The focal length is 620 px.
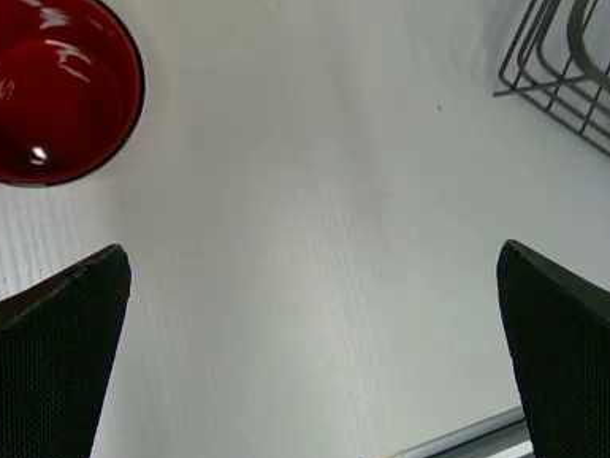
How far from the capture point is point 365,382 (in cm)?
39.1

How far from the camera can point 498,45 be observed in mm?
408

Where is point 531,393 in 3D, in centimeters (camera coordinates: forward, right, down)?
(12.6, 4.6, 3.3)

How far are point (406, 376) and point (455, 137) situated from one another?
15.6 cm

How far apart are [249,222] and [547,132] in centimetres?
21.7

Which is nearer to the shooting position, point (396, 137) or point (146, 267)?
point (146, 267)

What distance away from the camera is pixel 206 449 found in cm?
36.5

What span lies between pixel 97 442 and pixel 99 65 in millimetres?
204

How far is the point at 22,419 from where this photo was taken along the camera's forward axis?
0.326 ft

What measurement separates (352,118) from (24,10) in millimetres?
192

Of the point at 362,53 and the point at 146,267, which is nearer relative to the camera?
the point at 146,267

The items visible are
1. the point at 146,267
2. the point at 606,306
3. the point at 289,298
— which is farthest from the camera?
the point at 289,298

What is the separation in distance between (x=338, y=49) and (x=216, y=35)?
75 millimetres

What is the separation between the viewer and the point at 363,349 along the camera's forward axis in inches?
15.33

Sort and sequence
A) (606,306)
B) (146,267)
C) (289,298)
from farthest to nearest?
(289,298) → (146,267) → (606,306)

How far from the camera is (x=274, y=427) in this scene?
1.232 feet

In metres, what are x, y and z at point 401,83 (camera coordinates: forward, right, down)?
(0.389, 0.062, -0.093)

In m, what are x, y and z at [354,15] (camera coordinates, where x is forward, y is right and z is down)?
(0.379, 0.031, -0.134)

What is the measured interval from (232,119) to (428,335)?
0.603ft

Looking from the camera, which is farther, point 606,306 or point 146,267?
point 146,267

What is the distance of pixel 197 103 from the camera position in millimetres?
354

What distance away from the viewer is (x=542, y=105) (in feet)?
1.36

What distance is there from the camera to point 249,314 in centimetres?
36.8
